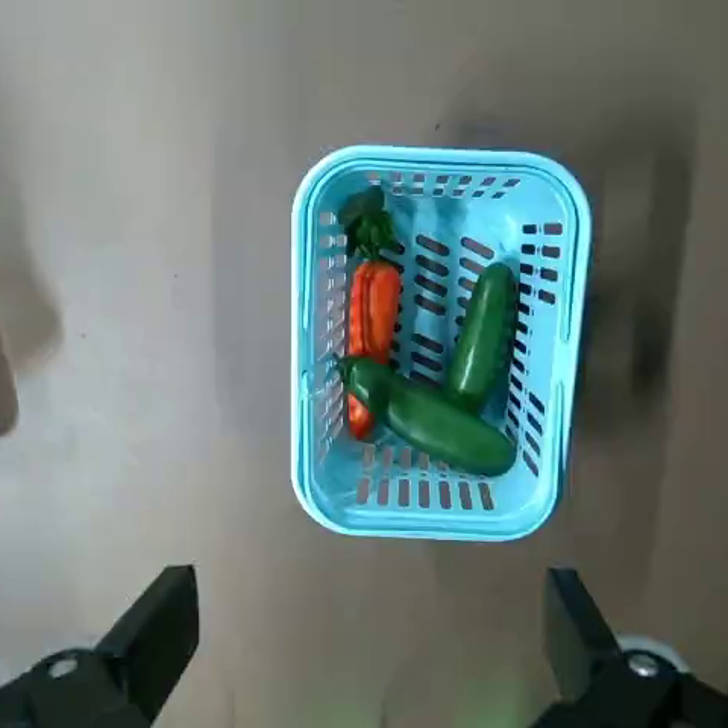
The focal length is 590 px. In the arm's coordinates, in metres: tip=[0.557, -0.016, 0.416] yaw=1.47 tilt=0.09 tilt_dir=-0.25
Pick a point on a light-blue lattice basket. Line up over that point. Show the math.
Light-blue lattice basket: at (426, 508)
Spot straight below the gripper: (404, 337)
Gap right in the image ≈ 0.019 m
Gap up in the image ≈ -0.115 m
Image right, in the arm's axes = (cos(yaw), sin(yaw)) = (cos(1.47), sin(1.47)) = (0.101, 0.995)
Image up, in the arm's axes = (-sin(yaw), cos(yaw)) = (-0.995, 0.101)
Move = gap right * image right + gap up * image up = 0.019 * (0.101, 0.995) + (-0.115) * (-0.995, 0.101) = (0.116, 0.007) m
Target = tip + move = (0.557, -0.016) + (0.116, 0.007) = (0.673, -0.009) m
Length of the move = sqrt(0.116^2 + 0.007^2) = 0.116 m
Already lined up (within 0.02 m)? 0.116 >= 0.02, so no
